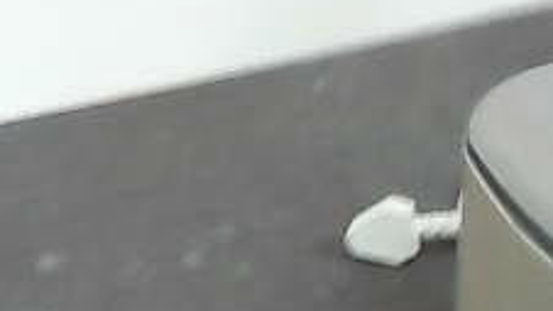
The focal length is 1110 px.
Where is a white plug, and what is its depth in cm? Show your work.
Position in the image: (387, 236)
Opposite edges: (399, 266), (405, 198)
Size in the image = √((405 − 399)² + (266 − 198)²) = 68 px
Real size ≈ 3.6 cm
Depth = focal length × real size ÷ size in the image = 1110 × 3.6 ÷ 68 = 58.8 cm
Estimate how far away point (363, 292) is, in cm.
56.6
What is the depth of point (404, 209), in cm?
58.5
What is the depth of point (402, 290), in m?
0.563
